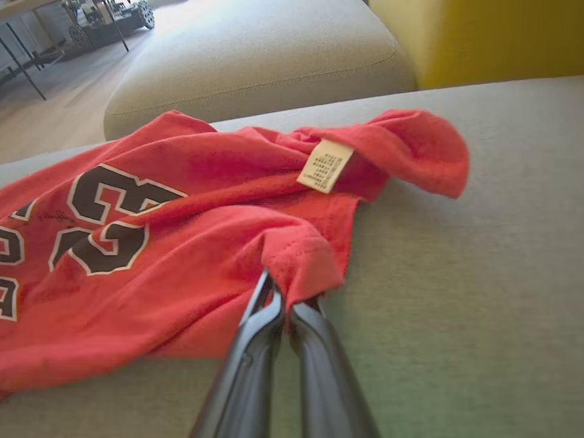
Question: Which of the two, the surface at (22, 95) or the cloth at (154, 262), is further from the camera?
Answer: the surface at (22, 95)

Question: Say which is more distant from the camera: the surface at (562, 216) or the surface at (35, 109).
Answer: Looks like the surface at (35, 109).

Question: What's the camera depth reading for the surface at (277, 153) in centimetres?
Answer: I'd say 17.6 centimetres.

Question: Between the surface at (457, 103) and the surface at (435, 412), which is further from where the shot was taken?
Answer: The more distant is the surface at (457, 103).

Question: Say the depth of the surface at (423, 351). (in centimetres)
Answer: 13.7 centimetres or so.

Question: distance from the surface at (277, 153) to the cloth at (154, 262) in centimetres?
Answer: Somewhere around 8.9 centimetres.

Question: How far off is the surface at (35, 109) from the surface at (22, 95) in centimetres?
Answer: Estimated: 41.5 centimetres.

